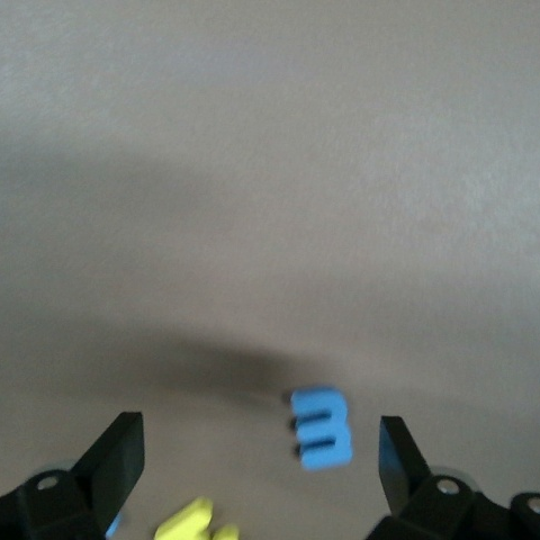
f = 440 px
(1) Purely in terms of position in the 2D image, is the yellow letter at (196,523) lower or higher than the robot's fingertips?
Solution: Lower.
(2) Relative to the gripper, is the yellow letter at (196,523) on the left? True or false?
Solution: True.
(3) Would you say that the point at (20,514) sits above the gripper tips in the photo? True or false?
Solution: False.
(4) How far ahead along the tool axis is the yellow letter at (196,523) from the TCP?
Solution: 3.3 cm.
